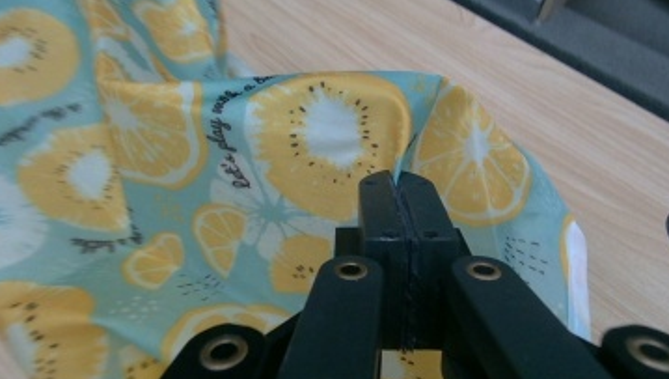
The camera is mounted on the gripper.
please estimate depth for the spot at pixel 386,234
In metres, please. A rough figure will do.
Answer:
0.08 m.
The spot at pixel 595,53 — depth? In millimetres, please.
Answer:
1207 mm.
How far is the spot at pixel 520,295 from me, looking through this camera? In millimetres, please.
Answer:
63 mm.
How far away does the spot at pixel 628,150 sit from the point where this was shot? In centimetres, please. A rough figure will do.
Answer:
30 cm.
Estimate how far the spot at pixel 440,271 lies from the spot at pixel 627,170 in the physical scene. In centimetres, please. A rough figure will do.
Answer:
29 cm.
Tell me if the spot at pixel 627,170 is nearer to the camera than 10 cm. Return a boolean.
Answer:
False
